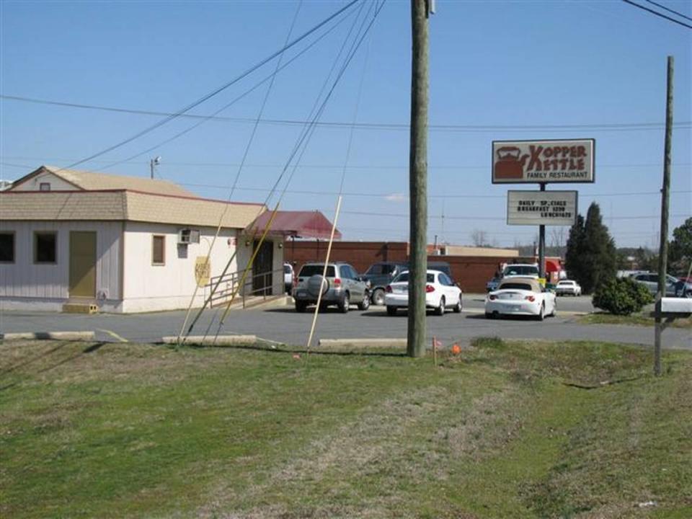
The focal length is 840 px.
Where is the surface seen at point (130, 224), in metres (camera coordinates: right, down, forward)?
(-7.10, -1.15, 27.73)

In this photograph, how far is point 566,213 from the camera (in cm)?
3500

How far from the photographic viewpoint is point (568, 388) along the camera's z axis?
556 inches

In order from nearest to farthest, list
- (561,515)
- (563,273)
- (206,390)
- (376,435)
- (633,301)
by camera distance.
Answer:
(561,515), (376,435), (206,390), (633,301), (563,273)

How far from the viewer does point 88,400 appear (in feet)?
42.2

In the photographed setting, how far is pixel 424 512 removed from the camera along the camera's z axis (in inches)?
269

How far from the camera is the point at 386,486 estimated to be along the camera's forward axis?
7711 millimetres

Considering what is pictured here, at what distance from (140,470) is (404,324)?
15.8m

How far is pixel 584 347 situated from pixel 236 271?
18.2 meters

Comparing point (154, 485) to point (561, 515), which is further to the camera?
point (154, 485)

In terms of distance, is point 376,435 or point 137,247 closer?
point 376,435

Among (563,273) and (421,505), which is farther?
(563,273)

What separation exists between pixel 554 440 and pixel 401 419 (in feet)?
6.14

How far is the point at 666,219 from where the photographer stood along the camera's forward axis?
2808cm

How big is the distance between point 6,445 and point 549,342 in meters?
11.3

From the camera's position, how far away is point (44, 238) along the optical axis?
95.2ft

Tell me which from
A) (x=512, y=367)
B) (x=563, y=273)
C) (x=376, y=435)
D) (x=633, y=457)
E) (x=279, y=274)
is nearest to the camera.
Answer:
(x=633, y=457)

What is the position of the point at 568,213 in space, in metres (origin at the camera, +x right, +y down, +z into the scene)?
(9.22, -1.93, 34.94)

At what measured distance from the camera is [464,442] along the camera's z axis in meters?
9.72

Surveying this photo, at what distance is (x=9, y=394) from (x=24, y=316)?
42.0 feet

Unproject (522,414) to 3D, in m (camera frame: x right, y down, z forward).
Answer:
(2.45, 2.15, 11.68)

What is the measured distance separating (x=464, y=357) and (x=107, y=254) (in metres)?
15.9

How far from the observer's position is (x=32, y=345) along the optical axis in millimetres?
17031
